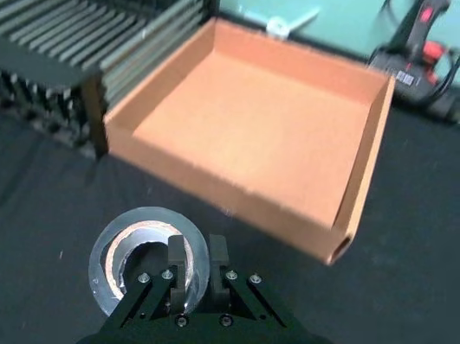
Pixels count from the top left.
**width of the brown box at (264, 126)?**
approx. 20.2 centimetres

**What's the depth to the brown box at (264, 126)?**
approx. 33.0 centimetres

